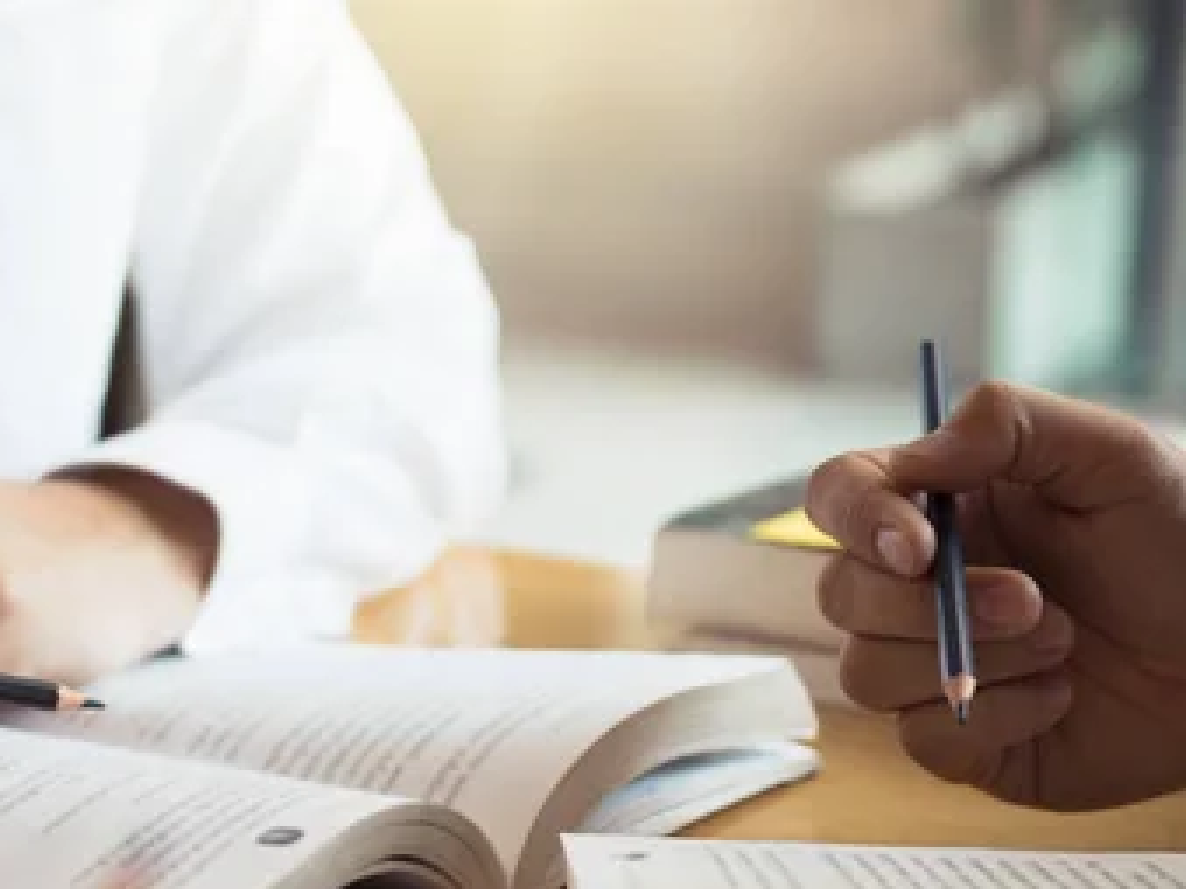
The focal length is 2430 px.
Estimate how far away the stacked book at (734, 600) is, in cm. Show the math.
Endpoints: (806, 471), (807, 688)
True size ≈ 10.1 cm
Size in the image = √((807 − 806)² + (688 − 471)²) = 217 px
Distance from the camera = focal length × true size / size in the image = 2430 × 10.1 / 217 = 113.1 cm
